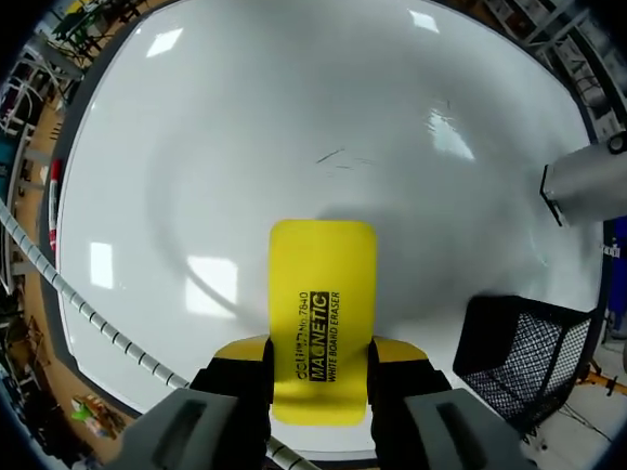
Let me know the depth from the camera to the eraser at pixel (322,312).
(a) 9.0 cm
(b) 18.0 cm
(a) 9.0 cm
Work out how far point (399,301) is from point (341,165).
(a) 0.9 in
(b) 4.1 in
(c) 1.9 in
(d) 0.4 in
(b) 4.1 in
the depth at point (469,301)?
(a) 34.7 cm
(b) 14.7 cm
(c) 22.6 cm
(b) 14.7 cm
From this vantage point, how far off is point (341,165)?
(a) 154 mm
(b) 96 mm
(a) 154 mm
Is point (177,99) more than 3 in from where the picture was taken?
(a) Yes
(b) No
(a) Yes
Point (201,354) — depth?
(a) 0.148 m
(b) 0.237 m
(a) 0.148 m
